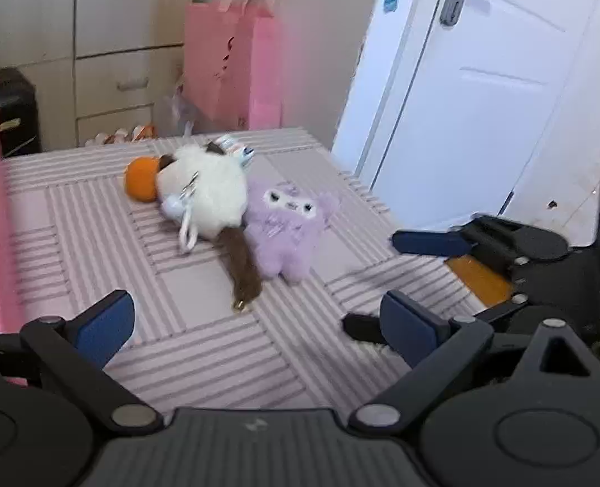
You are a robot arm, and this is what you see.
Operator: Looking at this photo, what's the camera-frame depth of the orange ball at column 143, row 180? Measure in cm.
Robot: About 35 centimetres.
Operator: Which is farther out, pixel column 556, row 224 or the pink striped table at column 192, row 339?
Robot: Pixel column 556, row 224.
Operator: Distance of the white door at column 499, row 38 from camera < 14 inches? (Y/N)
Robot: N.
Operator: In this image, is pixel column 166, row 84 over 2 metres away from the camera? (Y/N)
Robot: N.
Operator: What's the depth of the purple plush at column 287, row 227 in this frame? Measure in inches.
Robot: About 14 inches.
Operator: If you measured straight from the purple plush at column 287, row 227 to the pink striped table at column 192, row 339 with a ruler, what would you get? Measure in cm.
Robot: About 12 centimetres.
